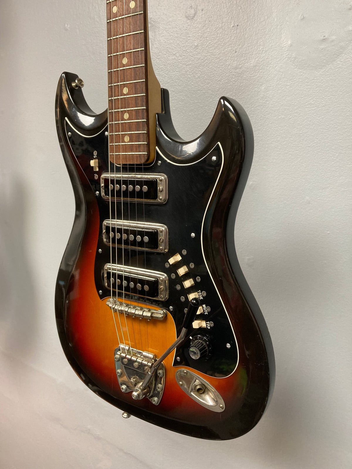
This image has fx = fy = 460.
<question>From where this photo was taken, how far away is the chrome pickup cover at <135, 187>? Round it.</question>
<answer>Around 0.56 meters</answer>
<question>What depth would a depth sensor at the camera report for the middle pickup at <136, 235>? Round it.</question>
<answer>Around 0.57 meters</answer>
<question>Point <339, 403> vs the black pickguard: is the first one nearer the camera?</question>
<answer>No</answer>
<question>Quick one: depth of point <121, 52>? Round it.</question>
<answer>Around 0.56 meters</answer>
